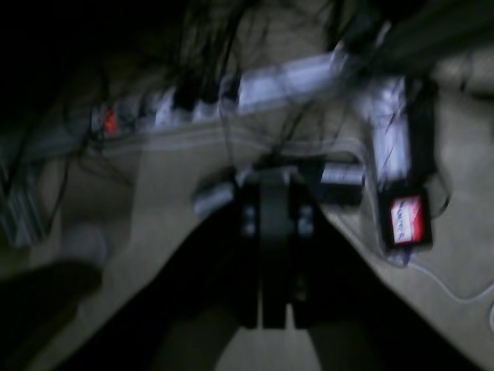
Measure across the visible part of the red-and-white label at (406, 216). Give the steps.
Physical size ≈ 8.6 cm
Opposite edges: (405, 197), (408, 242)
Size in pixels = √((408 − 405)² + (242 − 197)²) = 45 px
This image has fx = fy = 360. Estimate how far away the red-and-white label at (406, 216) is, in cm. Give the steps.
Depth = focal length × physical size ÷ size in pixels = 360 × 8.6 ÷ 45 = 68.8 cm
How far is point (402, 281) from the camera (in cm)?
82.7
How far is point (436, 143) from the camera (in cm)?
69.4
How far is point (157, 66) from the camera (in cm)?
73.2
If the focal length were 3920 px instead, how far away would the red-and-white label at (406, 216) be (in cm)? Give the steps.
Depth = focal length × physical size ÷ size in pixels = 3920 × 8.6 ÷ 45 = 749.2 cm
